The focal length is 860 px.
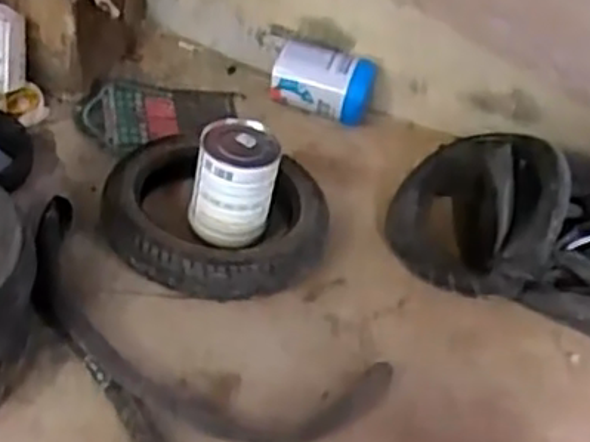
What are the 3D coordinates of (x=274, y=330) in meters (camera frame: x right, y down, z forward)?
(-0.032, 0.166, 1.306)

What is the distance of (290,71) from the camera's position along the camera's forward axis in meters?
1.68

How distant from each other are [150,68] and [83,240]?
0.54 m

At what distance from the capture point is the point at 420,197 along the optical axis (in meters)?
1.55

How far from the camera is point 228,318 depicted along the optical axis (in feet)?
4.30

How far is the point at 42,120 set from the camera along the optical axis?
1557 mm

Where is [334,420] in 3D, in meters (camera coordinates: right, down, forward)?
(0.052, 0.265, 1.146)

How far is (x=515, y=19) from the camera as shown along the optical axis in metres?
1.82

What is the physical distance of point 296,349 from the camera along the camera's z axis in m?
1.28

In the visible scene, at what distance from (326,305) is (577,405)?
0.38m

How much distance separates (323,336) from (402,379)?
141 millimetres

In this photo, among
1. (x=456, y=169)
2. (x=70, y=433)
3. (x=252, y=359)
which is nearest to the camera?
(x=70, y=433)

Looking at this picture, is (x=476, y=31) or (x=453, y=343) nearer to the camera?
(x=453, y=343)

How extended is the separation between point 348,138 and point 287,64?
19.1 centimetres

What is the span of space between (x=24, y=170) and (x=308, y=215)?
1.611 feet

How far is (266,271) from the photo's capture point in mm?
1296

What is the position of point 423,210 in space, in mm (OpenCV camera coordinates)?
(224, -18, 1531)

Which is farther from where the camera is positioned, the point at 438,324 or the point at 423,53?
the point at 423,53

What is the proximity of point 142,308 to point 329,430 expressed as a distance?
1.140 ft

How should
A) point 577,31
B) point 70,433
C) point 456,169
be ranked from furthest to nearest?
point 577,31
point 456,169
point 70,433

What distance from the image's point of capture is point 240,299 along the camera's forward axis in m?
1.30

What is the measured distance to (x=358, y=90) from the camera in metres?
1.66
